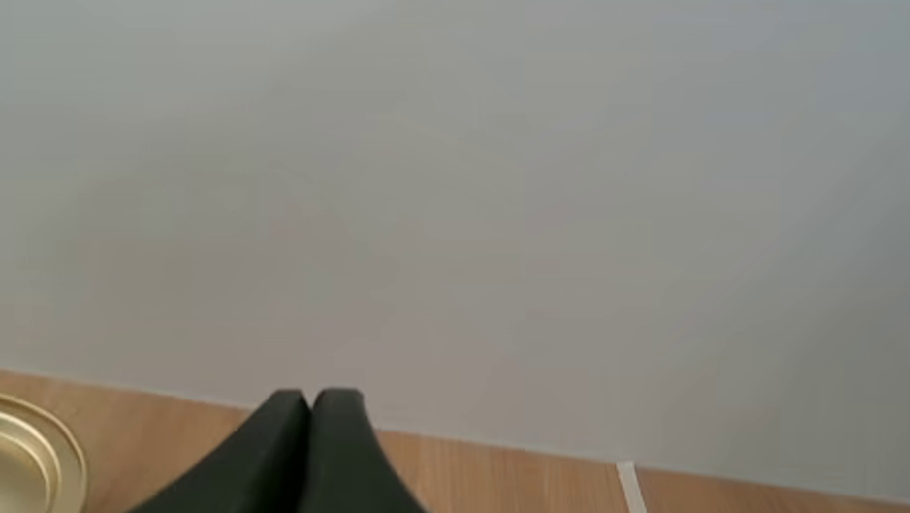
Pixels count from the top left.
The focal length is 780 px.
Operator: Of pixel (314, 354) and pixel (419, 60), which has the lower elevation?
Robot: pixel (314, 354)
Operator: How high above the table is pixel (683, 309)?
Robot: roughly 12.0 cm
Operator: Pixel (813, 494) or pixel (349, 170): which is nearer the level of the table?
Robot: pixel (813, 494)
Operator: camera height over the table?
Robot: roughly 33.0 cm
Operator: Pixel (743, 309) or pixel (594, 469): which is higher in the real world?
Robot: pixel (743, 309)
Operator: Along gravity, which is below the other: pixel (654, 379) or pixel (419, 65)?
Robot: pixel (654, 379)
